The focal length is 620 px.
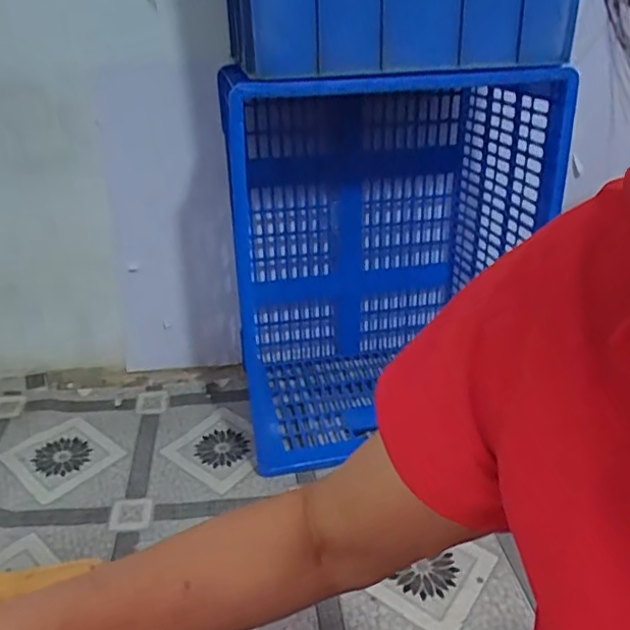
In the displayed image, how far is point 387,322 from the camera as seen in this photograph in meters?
1.78

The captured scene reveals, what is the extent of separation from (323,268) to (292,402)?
0.37m

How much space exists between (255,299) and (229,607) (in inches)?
52.53

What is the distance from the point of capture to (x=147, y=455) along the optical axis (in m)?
1.43

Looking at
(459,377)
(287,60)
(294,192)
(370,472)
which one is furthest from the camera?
(294,192)

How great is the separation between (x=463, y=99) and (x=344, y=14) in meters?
0.59

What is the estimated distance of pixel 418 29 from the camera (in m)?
1.09

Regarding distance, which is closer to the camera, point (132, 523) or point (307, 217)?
point (132, 523)

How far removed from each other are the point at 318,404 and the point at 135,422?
0.46 m

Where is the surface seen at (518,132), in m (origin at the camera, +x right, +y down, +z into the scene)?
(0.441, -0.397, 1.342)

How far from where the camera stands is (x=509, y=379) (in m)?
0.23

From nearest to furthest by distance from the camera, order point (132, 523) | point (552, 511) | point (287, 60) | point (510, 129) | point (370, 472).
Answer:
point (552, 511) < point (370, 472) < point (287, 60) < point (132, 523) < point (510, 129)

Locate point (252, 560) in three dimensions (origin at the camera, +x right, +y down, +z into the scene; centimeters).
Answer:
(-3.7, 14.5, 36.6)

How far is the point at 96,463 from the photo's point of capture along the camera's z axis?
1.39 m

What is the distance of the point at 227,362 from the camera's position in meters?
1.80

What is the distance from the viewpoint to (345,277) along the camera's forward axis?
173.3 cm

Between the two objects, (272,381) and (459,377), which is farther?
(272,381)

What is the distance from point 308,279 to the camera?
5.579 feet

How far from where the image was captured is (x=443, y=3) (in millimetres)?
1073

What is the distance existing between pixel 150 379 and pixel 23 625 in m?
1.41

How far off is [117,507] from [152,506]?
0.07m

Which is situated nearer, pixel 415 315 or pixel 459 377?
pixel 459 377

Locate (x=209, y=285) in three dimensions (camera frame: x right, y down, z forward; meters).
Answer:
(-0.289, -0.080, 1.696)
